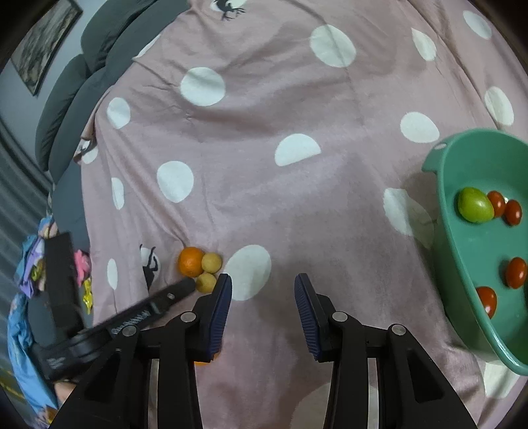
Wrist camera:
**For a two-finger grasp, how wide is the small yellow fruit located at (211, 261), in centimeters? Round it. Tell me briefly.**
Roughly 3 centimetres.

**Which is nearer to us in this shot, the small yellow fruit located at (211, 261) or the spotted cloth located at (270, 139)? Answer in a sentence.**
The small yellow fruit is the nearer one.

